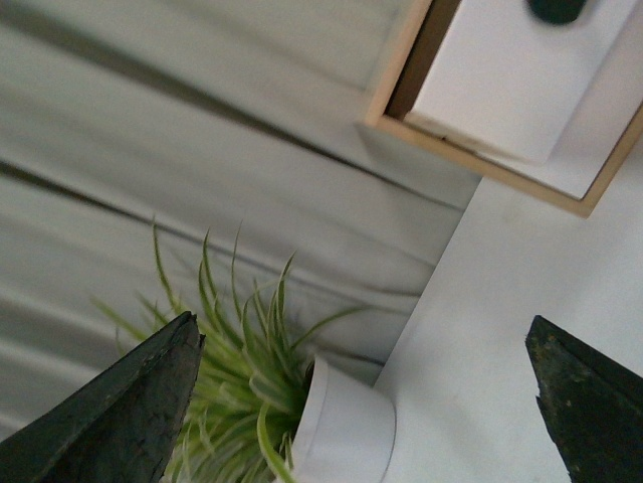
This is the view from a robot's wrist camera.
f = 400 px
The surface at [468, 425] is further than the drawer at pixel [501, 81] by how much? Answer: around 20.1cm
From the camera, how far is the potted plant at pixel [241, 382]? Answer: around 49.3cm
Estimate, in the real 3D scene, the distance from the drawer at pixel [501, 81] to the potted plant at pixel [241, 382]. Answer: around 42.9cm
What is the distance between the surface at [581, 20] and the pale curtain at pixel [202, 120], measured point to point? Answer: around 45.0cm
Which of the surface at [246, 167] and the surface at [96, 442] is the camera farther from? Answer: the surface at [246, 167]
